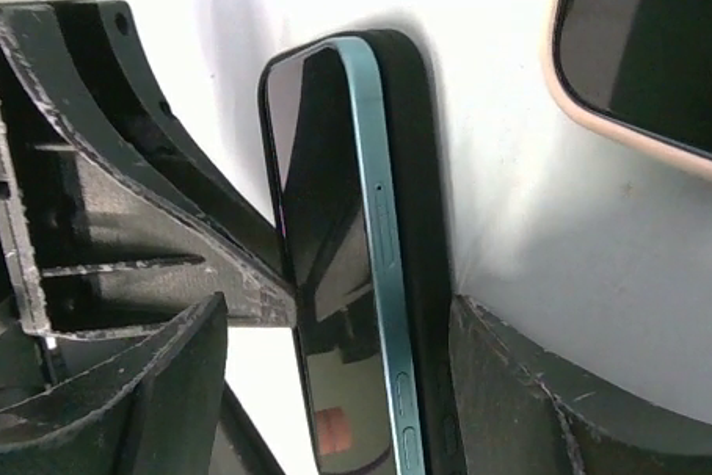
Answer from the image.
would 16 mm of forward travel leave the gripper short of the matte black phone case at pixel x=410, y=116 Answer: yes
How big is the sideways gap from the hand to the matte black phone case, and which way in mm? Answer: right: 17 mm
